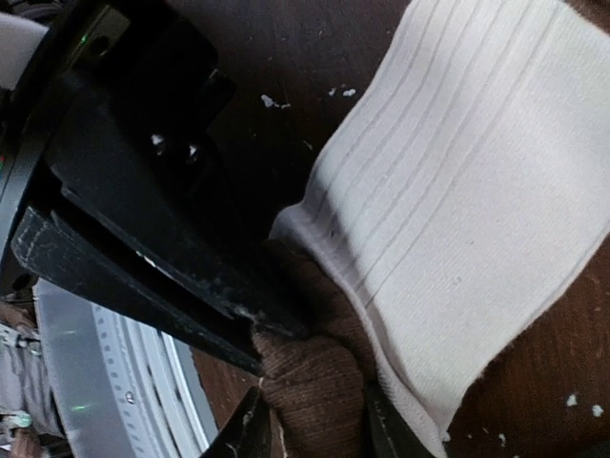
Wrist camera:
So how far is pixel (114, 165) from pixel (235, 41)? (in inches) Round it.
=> 4 inches
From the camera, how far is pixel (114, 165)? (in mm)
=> 58 millimetres
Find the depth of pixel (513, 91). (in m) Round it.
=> 0.07 metres
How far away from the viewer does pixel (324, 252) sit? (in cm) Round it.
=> 10 centimetres
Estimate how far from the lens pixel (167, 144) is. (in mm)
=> 83 millimetres
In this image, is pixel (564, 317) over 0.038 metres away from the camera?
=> yes
